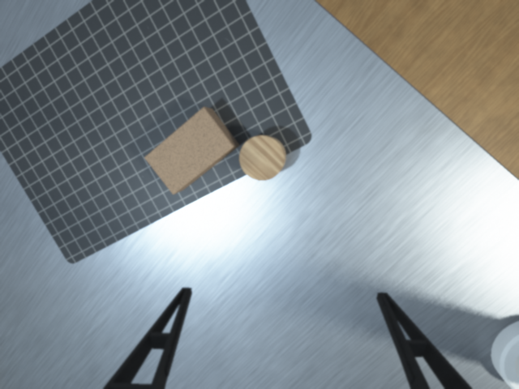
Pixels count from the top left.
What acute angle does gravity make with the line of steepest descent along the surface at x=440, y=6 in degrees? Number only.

90

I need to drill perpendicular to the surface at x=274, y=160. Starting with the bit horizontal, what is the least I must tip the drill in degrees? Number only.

90

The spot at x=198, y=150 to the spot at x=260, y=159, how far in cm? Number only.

7.0

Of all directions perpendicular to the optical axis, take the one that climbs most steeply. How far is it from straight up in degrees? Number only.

76

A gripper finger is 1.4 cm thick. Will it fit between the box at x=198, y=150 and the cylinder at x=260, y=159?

nope

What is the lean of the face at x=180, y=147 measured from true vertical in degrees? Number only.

90

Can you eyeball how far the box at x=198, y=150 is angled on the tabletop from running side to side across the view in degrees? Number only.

37

